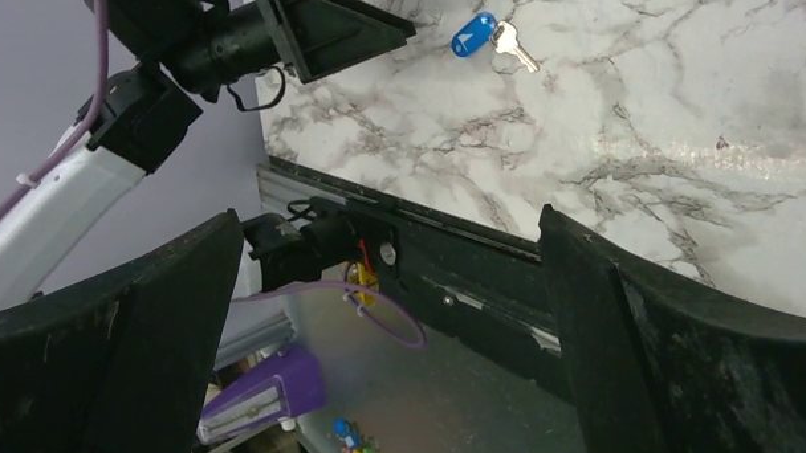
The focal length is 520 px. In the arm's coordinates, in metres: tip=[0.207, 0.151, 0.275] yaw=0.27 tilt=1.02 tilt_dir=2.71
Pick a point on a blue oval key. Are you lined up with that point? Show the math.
Blue oval key: pixel (476, 33)
Going straight down, the gripper lands at: (742, 100)
Error right in the picture ≈ -0.208 m
Error up in the picture ≈ 0.028 m
Picture right, in the arm's axes = (cos(yaw), sin(yaw)) = (cos(0.27), sin(0.27)) = (0.964, 0.267)
Picture up, in the arm's axes = (-sin(yaw), cos(yaw)) = (-0.267, 0.964)
Move = error right × picture right + error up × picture up = -0.208 × (0.964, 0.267) + 0.028 × (-0.267, 0.964) = (-0.208, -0.029) m
New position = tip + move = (0.207, 0.151) + (-0.208, -0.029) = (-0.001, 0.122) m
Length of the move = √((-0.208)² + (-0.029)²) = 0.210 m
Lined up (within 0.02 m)? 0.210 ≥ 0.02, so no
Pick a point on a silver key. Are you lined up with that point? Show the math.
Silver key: pixel (505, 41)
Going straight down, the gripper lands at: (742, 100)
Error right in the picture ≈ -0.181 m
Error up in the picture ≈ 0.023 m
Picture right, in the arm's axes = (cos(yaw), sin(yaw)) = (cos(0.27), sin(0.27)) = (0.964, 0.267)
Picture up, in the arm's axes = (-sin(yaw), cos(yaw)) = (-0.267, 0.964)
Move = error right × picture right + error up × picture up = -0.181 × (0.964, 0.267) + 0.023 × (-0.267, 0.964) = (-0.181, -0.026) m
New position = tip + move = (0.207, 0.151) + (-0.181, -0.026) = (0.026, 0.125) m
Length of the move = √((-0.181)² + (-0.026)²) = 0.183 m
Lined up (within 0.02 m)? 0.183 ≥ 0.02, so no
